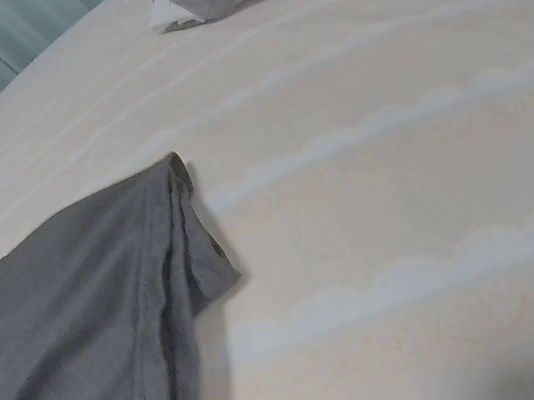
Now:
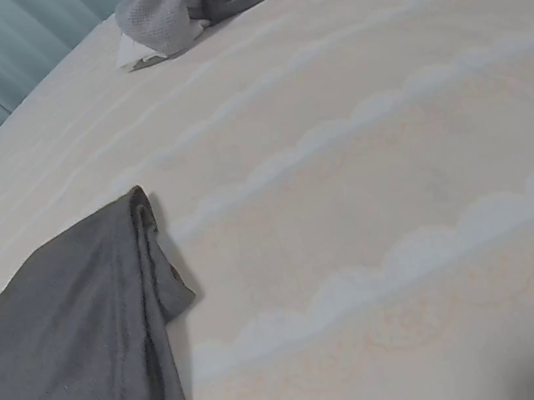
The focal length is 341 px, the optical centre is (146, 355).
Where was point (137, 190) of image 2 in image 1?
[173, 157]
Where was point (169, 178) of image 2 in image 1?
[212, 143]
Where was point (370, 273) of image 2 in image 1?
[437, 262]
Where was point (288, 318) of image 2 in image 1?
[350, 299]
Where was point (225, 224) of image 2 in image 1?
[277, 194]
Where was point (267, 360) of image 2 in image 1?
[326, 341]
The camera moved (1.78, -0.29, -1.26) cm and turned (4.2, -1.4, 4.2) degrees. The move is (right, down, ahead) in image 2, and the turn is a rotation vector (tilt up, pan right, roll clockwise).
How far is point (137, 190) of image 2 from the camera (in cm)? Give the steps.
Same point in image 1: (173, 157)
Lens distortion: too large to triangulate
Estimated depth ~ 17.7 cm
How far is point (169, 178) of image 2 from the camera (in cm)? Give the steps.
Same point in image 1: (212, 143)
Lens distortion: too large to triangulate
Estimated depth ~ 18.6 cm
